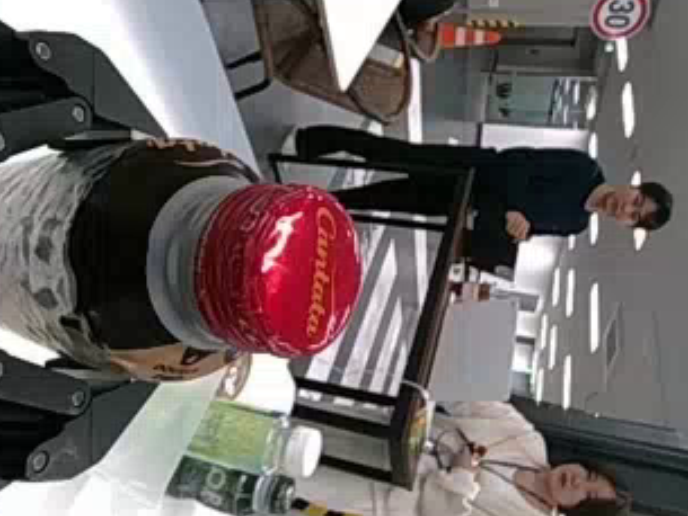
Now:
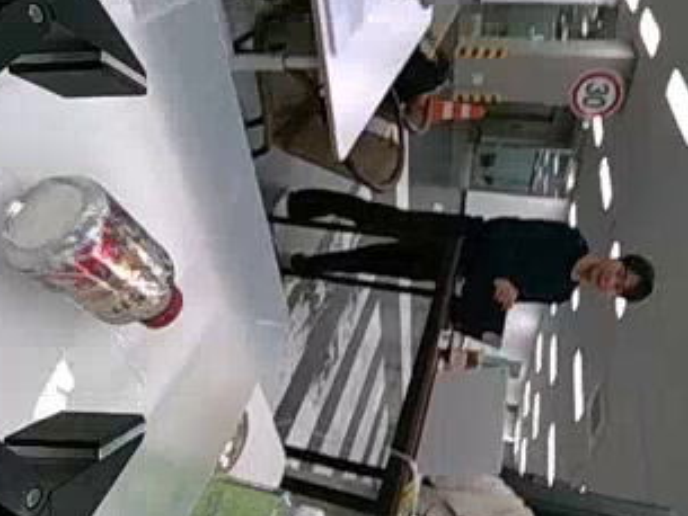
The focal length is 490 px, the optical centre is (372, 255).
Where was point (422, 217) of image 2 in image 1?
[434, 149]
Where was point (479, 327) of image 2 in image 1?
[492, 261]
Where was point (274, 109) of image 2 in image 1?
[271, 40]
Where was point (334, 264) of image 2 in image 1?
[347, 202]
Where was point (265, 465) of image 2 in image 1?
[273, 393]
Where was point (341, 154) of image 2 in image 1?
[342, 81]
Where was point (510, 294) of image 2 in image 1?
[522, 225]
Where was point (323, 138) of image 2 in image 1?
[324, 66]
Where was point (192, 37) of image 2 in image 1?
out of view
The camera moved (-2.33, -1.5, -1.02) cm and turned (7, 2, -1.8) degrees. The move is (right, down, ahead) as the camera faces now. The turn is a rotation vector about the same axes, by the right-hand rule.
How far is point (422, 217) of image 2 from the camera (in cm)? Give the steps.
Match in image 1: (434, 149)
Lens distortion: small
Corrected for the turn = (434, 149) rotated by (-7, -2, 1.8) degrees = (418, 212)
Shift in y = 212 - 217 = -5 px, too small to triangulate
Depth ≈ 220.3 cm
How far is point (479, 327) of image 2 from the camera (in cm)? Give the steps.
Match in image 1: (492, 261)
Lens distortion: small
Corrected for the turn = (492, 261) rotated by (-7, -2, 1.8) degrees = (474, 324)
Shift in x = 474 - 479 = -5 px, too small to triangulate
Depth ≈ 195.2 cm
